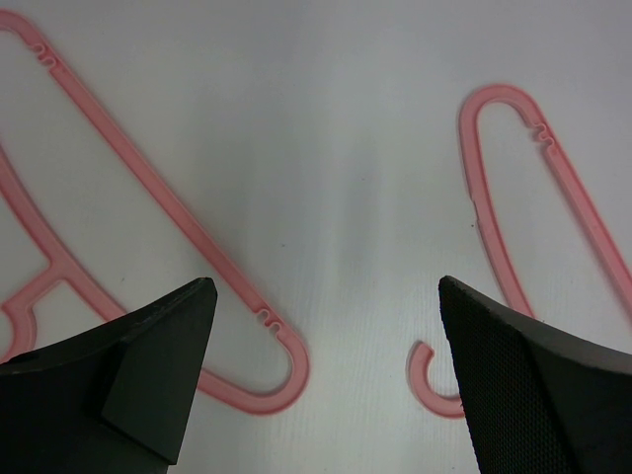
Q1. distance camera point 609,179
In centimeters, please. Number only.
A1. 36.5

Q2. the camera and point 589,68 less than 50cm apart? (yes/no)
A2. Yes

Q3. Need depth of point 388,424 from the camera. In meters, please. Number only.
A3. 0.333

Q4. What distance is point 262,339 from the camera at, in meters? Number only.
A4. 0.328

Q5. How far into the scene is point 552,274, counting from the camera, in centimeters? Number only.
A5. 35.4

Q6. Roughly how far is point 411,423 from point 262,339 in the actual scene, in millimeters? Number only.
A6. 150

